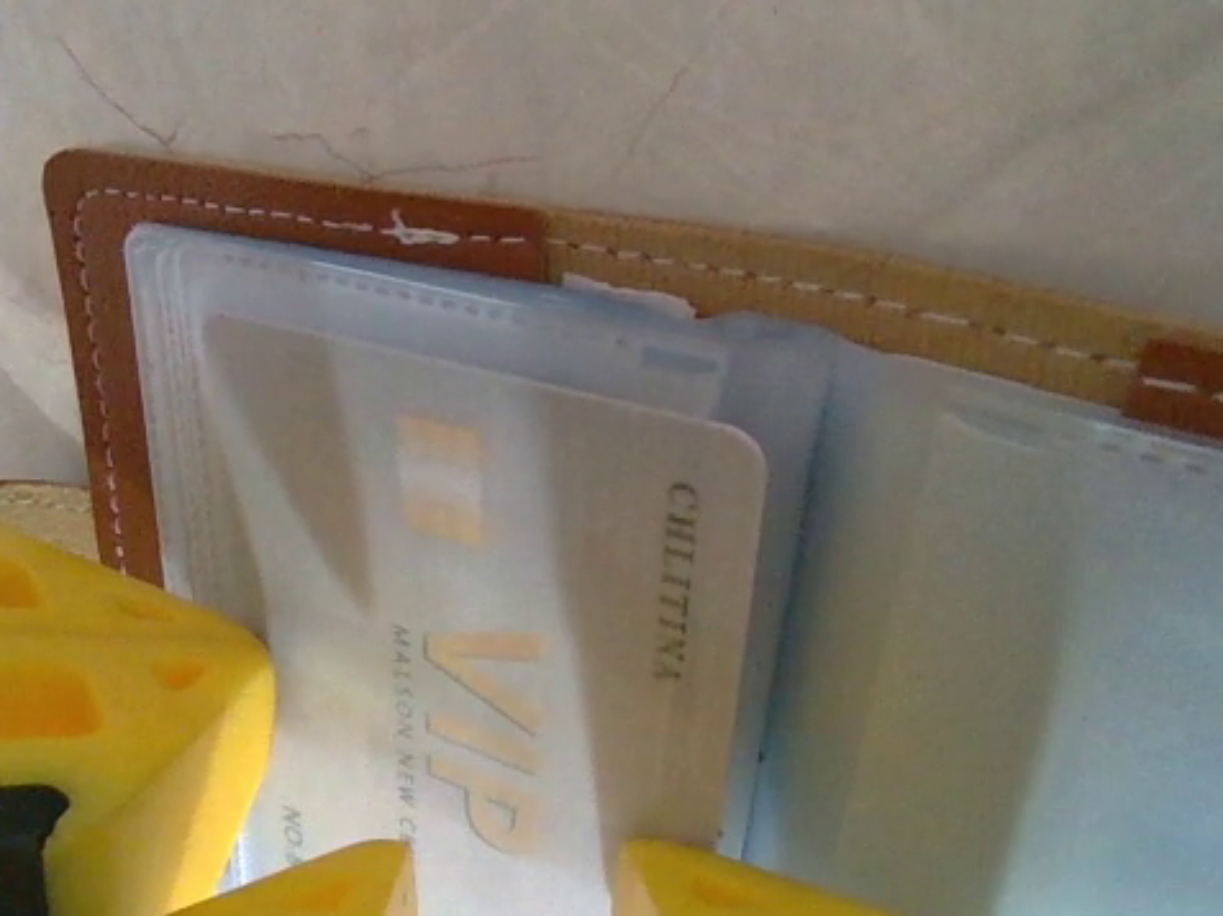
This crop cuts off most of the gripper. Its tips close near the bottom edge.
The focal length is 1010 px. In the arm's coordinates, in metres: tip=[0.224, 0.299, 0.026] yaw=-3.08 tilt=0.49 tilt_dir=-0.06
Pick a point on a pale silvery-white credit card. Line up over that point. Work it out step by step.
Pale silvery-white credit card: at (542, 637)
Spot straight below the gripper: (546, 853)
Gap right in the image ≈ -0.001 m
Gap up in the image ≈ 0.024 m
Image right, in the arm's axes = (cos(yaw), sin(yaw)) = (cos(-3.08), sin(-3.08)) = (-0.998, -0.062)
Image up, in the arm's axes = (-sin(yaw), cos(yaw)) = (0.062, -0.998)
Move = gap right * image right + gap up * image up = -0.001 * (-0.998, -0.062) + 0.024 * (0.062, -0.998) = (0.002, -0.024) m
New position = tip + move = (0.224, 0.299) + (0.002, -0.024) = (0.226, 0.275) m
Length of the move = sqrt(0.002^2 + (-0.024)^2) = 0.024 m
Already lined up (within 0.02 m)? 0.024 >= 0.02, so no
